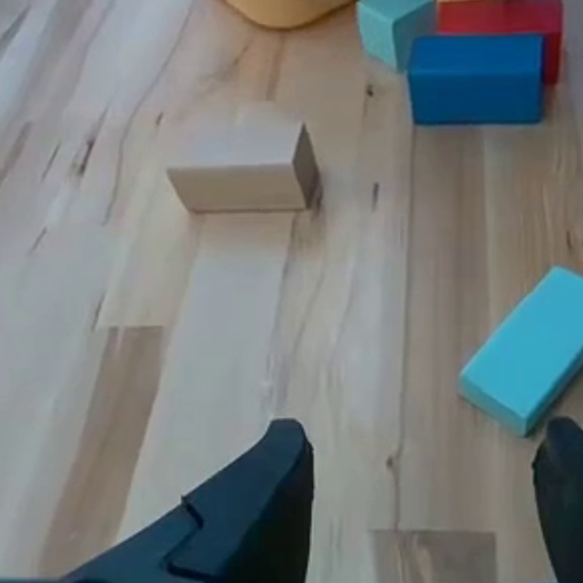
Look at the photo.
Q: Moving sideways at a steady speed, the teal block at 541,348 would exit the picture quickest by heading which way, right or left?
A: right
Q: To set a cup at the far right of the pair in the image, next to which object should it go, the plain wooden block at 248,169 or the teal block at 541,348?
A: the teal block
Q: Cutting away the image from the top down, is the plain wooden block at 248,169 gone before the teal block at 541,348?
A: yes
